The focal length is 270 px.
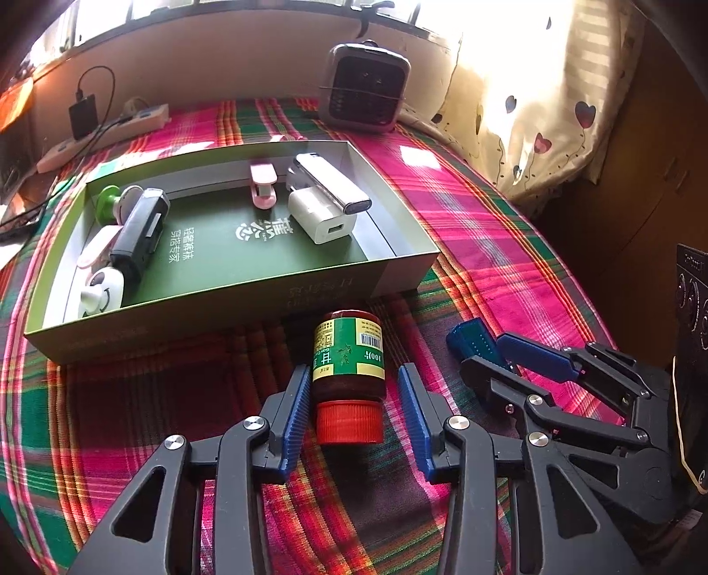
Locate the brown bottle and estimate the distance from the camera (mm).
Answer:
[348, 367], 105 mm

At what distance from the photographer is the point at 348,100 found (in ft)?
0.98

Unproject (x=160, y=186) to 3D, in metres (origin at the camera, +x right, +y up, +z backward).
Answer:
(-0.160, 0.095, -0.171)

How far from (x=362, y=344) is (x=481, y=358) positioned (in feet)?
0.22

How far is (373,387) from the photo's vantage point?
105 millimetres

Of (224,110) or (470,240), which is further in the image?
(224,110)

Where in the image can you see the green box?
(221, 304)

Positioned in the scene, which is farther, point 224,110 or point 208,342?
point 224,110

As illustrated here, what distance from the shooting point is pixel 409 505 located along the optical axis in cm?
9.9

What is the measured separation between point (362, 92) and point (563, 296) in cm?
35.5

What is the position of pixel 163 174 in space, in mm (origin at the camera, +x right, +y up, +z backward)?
(-154, 103, -165)

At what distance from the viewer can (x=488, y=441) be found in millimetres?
66

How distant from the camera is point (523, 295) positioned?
0.21 metres

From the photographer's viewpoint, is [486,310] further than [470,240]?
No

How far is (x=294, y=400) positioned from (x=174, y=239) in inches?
5.67

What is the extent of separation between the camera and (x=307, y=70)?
1.236 feet

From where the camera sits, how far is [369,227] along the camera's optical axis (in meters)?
0.20

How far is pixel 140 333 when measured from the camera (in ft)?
0.33

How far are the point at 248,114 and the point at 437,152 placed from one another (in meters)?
0.30
